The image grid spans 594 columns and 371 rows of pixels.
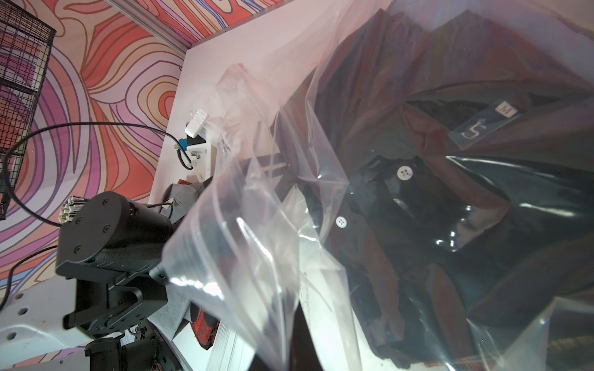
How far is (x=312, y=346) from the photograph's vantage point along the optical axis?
0.211ft

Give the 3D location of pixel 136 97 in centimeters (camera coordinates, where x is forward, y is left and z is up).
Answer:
(64.9, 47.4, 25.7)

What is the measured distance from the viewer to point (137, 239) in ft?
0.65

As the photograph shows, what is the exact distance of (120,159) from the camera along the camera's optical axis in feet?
2.10

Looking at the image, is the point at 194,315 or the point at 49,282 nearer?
the point at 49,282

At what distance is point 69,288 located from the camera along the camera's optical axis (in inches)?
8.46

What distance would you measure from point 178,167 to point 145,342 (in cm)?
39.0

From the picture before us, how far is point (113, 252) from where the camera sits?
0.601 ft

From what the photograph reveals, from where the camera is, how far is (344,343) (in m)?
0.24

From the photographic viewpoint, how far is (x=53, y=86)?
0.52 meters

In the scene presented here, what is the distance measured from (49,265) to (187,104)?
542mm

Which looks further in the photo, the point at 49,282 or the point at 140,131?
the point at 140,131

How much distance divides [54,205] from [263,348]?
77.4cm

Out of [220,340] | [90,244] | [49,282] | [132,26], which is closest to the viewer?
[90,244]

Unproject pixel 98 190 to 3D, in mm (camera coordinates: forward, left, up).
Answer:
(610, 556, -15)

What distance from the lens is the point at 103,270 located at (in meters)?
0.20

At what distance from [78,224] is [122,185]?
1.864ft
